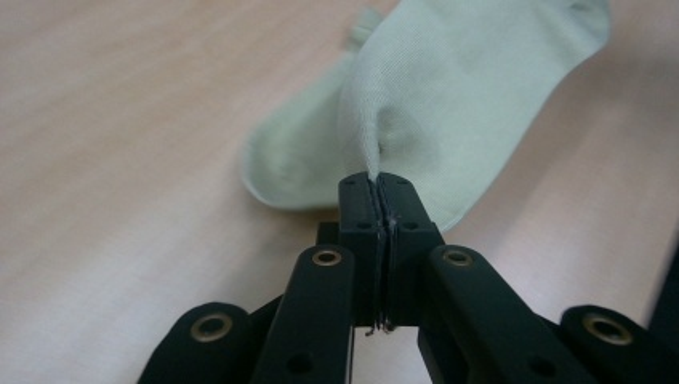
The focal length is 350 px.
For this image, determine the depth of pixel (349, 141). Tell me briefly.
It's about 5.2 inches away.
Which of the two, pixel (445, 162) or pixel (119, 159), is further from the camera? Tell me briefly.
That's pixel (119, 159).
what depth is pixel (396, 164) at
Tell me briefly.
The depth is 5.2 inches.
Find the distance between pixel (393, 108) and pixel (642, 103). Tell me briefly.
9.3 inches or so.
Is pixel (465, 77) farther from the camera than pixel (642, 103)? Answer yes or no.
No.
